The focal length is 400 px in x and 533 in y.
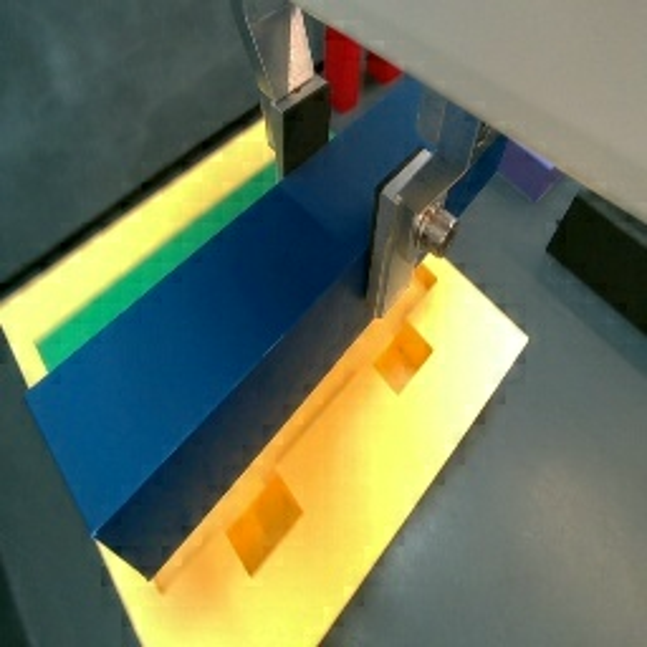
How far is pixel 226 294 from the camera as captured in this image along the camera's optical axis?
111 mm

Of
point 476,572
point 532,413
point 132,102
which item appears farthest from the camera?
point 132,102

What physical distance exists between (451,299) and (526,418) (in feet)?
0.30

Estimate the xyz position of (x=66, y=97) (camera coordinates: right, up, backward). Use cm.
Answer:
(-20.3, 14.0, -31.9)

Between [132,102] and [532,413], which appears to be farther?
[132,102]

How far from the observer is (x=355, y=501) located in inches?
7.73

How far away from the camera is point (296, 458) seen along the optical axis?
0.673ft

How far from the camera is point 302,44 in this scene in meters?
0.13

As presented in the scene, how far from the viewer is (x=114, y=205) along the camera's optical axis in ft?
1.12

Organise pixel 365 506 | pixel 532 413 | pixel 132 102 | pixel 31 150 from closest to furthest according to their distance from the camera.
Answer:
pixel 365 506 < pixel 532 413 < pixel 31 150 < pixel 132 102

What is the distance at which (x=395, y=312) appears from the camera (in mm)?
252

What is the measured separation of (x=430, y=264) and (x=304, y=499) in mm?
139

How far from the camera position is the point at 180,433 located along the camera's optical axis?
9.1cm

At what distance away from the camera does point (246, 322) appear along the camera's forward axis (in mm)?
107

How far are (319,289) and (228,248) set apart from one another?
0.03 m

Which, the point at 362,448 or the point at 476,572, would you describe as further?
the point at 476,572

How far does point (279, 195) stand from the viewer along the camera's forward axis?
0.431ft

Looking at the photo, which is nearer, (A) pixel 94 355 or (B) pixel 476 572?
(A) pixel 94 355

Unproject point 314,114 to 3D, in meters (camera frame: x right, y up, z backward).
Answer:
(0.000, 0.054, -0.134)

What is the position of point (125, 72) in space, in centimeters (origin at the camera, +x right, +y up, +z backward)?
(-16.5, 16.5, -33.9)

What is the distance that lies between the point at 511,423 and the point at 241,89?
1.090ft

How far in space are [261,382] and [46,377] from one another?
0.05m

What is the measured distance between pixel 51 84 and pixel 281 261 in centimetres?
30.9
